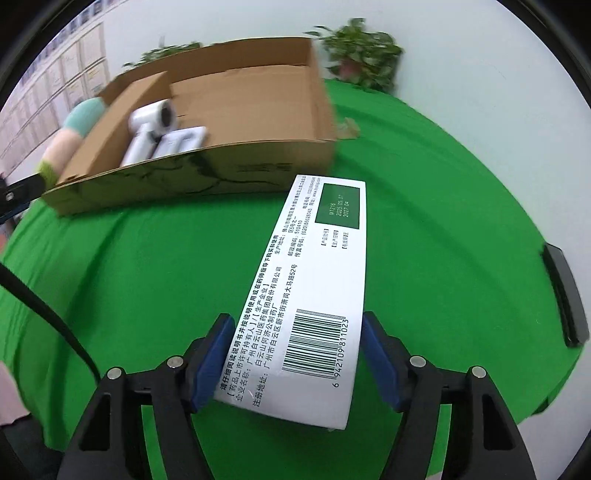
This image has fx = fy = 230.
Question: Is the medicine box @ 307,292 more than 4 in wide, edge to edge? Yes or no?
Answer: no

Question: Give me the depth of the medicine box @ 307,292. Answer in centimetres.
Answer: 11.2 cm

